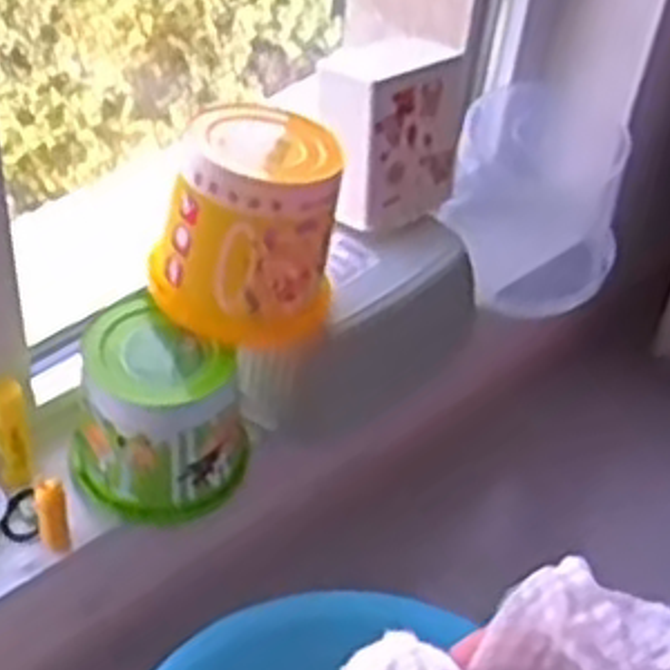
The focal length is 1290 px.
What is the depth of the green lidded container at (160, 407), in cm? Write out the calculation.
Edges: (146, 290), (146, 524)
True size ~ 17.6 cm
Size in the image = 524 - 290 = 234 px
Distance = focal length * true size / size in the image = 1290 * 17.6 / 234 = 97.0 cm
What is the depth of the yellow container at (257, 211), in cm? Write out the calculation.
Edges: (245, 103), (245, 348)
True size ~ 18.0 cm
Size in the image = 348 - 103 = 245 px
Distance = focal length * true size / size in the image = 1290 * 18.0 / 245 = 94.8 cm
